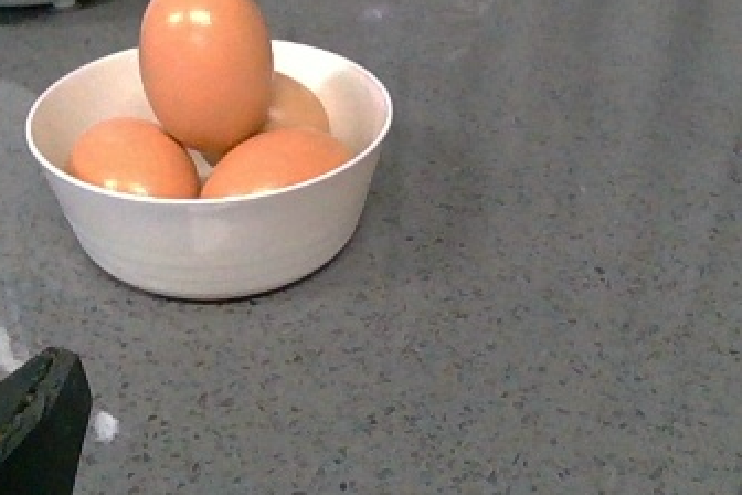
required lateral move for the bowl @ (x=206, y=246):
left
the brown egg @ (x=126, y=155) left-right relation to gripper:
left
the bowl z distance from camera (centimeters):
26
